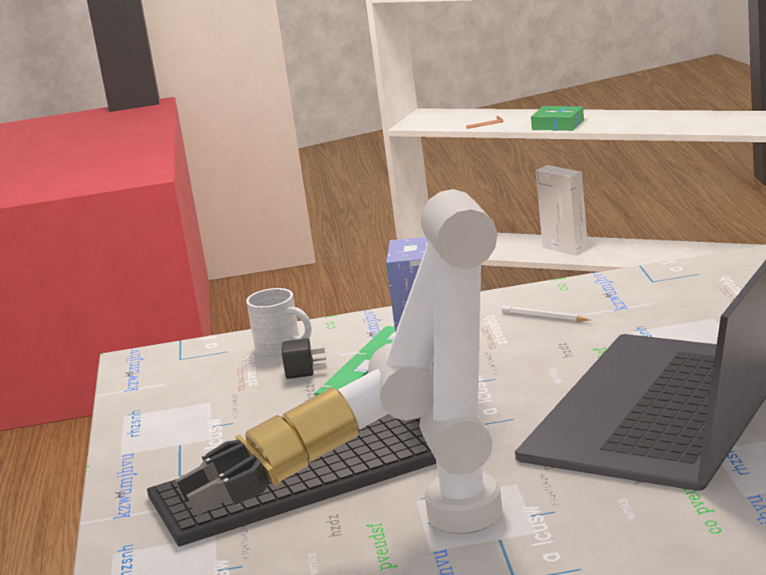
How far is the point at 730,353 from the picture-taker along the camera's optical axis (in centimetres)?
160.9

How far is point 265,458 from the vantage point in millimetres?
1585

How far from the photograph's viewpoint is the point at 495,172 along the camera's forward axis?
15.356 feet

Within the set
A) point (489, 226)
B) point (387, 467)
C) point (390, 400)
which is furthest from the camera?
point (387, 467)

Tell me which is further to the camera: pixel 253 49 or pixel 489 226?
pixel 253 49

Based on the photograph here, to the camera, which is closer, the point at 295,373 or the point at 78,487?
the point at 295,373

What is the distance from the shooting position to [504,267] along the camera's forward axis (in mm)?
3968

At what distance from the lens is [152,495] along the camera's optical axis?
5.836 ft

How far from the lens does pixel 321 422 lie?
1.609 meters

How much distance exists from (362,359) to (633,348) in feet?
1.148

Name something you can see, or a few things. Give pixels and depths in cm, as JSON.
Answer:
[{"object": "pencil", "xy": [543, 314], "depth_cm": 212.6}, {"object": "mug", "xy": [274, 320], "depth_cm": 210.6}]

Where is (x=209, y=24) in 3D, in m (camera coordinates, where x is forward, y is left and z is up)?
(3.888, 0.440, 0.667)

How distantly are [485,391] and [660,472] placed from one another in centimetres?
32.2

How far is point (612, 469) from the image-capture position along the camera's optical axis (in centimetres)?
170.7

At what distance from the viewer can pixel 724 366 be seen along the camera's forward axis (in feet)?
5.253

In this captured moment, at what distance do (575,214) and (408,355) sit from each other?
5.268ft

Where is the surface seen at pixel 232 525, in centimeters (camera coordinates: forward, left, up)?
(170.7, 16.8, -26.5)

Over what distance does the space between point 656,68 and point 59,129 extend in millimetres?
2540
